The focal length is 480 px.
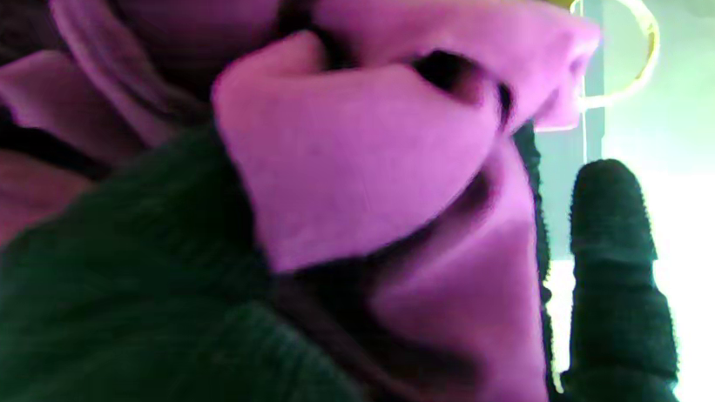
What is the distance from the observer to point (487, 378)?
85mm

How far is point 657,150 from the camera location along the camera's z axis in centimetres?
55.2

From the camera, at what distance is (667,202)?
21.80 inches

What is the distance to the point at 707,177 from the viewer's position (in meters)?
0.558

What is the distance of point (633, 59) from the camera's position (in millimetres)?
542

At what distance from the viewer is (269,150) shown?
7.4cm

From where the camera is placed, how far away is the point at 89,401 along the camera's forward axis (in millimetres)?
57

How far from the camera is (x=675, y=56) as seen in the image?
0.549m

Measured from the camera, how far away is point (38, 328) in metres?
0.062
